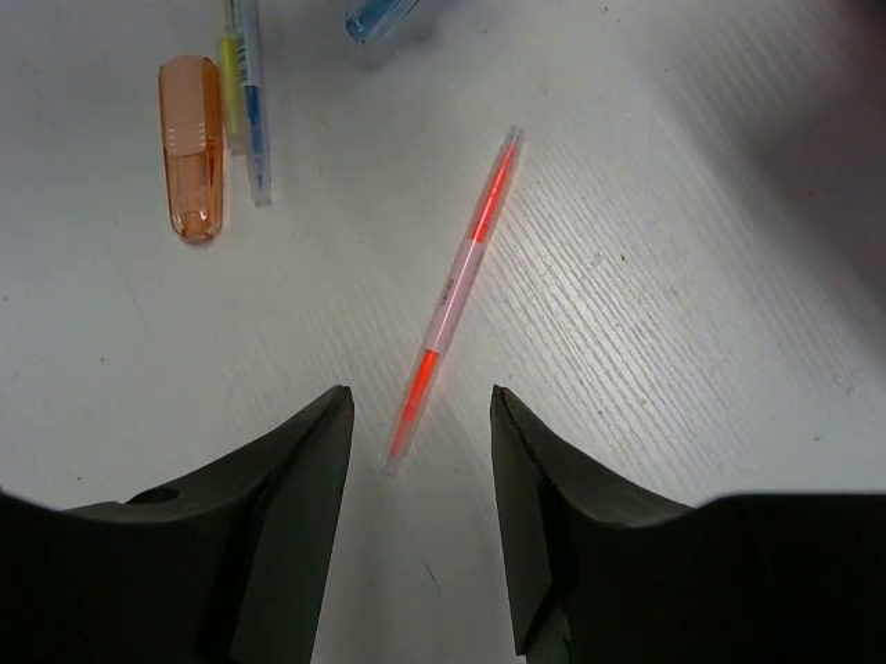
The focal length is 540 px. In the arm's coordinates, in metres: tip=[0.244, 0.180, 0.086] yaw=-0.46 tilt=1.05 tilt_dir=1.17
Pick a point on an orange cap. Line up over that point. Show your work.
Orange cap: pixel (191, 116)
Spot straight below the gripper: (447, 410)
Error right in the picture ~ -0.114 m
Error up in the picture ~ 0.130 m
Picture right, in the arm's axes = (cos(yaw), sin(yaw)) = (cos(-0.46), sin(-0.46)) = (0.896, -0.444)
Picture up, in the arm's axes = (-sin(yaw), cos(yaw)) = (0.444, 0.896)
Move = error right * picture right + error up * picture up = -0.114 * (0.896, -0.444) + 0.130 * (0.444, 0.896) = (-0.044, 0.167) m
Target = tip + move = (0.244, 0.180) + (-0.044, 0.167) = (0.200, 0.347) m
Distance to move = sqrt((-0.044)**2 + 0.167**2) = 0.173 m
Already lined up (within 0.02 m)? 0.173 >= 0.02, so no
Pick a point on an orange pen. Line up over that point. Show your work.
Orange pen: pixel (453, 298)
Spot straight below the gripper: (447, 410)
Error right in the picture ~ 0.003 m
Error up in the picture ~ 0.045 m
Picture right, in the arm's axes = (cos(yaw), sin(yaw)) = (cos(-0.46), sin(-0.46)) = (0.896, -0.444)
Picture up, in the arm's axes = (-sin(yaw), cos(yaw)) = (0.444, 0.896)
Move = error right * picture right + error up * picture up = 0.003 * (0.896, -0.444) + 0.045 * (0.444, 0.896) = (0.023, 0.039) m
Target = tip + move = (0.244, 0.180) + (0.023, 0.039) = (0.267, 0.219) m
Distance to move = sqrt(0.023**2 + 0.039**2) = 0.045 m
Already lined up (within 0.02 m)? 0.045 >= 0.02, so no
